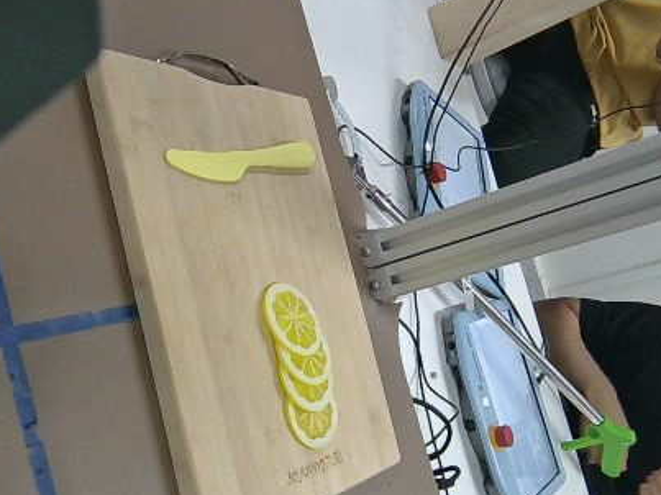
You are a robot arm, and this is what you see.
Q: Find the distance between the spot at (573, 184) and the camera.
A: 60.2 cm.
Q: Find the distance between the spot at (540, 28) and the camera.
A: 130.6 cm.
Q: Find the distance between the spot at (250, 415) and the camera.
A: 50.2 cm.
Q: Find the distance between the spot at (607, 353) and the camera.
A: 147.0 cm.
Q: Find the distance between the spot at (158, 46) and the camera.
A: 56.5 cm.
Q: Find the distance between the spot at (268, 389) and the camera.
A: 52.5 cm.
